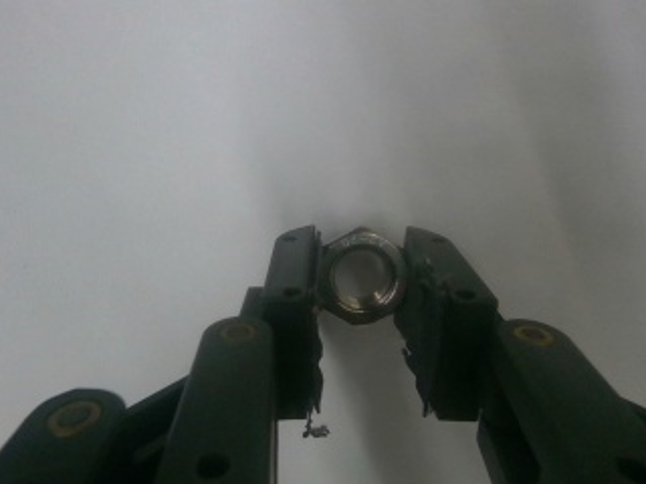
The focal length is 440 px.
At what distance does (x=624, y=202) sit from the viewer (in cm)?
11.7

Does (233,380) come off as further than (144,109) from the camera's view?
No

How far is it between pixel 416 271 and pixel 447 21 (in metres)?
0.07

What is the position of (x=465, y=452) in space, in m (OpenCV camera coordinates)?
(0.041, 0.061, 0.126)

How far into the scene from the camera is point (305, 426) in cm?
12.5

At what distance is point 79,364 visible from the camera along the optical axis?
0.12m

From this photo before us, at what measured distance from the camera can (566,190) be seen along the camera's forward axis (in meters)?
0.12

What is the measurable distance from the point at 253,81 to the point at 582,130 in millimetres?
87

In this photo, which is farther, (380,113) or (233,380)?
(380,113)

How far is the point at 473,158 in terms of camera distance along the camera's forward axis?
0.12 meters

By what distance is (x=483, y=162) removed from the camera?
116mm

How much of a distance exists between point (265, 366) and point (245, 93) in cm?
7.7

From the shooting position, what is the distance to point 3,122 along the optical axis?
0.379ft

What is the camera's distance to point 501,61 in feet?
0.37

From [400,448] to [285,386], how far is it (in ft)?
0.21

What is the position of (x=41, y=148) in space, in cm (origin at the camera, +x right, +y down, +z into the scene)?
(-7.6, -2.5, 11.6)

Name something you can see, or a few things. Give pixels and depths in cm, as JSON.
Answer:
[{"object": "nut", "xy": [364, 275], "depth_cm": 9.1}, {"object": "white sheet", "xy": [91, 152], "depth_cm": 11.6}]
